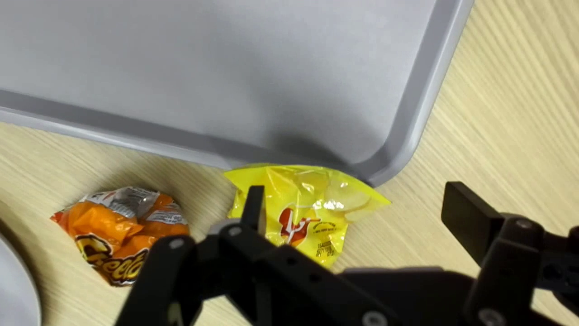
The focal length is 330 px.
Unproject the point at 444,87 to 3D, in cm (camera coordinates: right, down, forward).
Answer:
(12.3, -5.8, 26.6)

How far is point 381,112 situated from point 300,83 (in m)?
0.070

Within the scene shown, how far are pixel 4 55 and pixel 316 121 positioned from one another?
0.240 meters

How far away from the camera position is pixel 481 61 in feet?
0.852

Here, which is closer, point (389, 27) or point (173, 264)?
point (173, 264)

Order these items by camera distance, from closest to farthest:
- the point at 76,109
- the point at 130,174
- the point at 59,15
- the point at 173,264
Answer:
1. the point at 173,264
2. the point at 59,15
3. the point at 76,109
4. the point at 130,174

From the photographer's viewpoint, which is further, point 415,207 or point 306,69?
point 415,207

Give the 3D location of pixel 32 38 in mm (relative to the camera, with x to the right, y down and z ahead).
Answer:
(-191, -88, 242)

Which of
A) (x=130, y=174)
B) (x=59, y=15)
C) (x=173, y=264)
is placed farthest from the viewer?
(x=130, y=174)

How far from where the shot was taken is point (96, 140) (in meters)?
0.257

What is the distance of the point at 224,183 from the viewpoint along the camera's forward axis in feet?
0.954

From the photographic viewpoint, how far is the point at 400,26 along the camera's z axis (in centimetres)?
24.6

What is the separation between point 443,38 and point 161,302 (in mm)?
244

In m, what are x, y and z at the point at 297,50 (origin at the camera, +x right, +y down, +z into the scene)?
(0.004, -0.082, 0.250)

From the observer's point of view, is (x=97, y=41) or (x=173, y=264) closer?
(x=173, y=264)

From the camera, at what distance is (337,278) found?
0.081 meters

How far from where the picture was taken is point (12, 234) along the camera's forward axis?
303 mm

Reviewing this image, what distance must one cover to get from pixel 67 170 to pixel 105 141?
0.059 meters

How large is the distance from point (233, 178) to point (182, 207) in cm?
9.8

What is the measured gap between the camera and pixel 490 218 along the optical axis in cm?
12.2

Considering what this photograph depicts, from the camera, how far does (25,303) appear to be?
32.2 cm

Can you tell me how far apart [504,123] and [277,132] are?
7.52 inches

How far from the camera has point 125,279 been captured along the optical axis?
0.232 metres
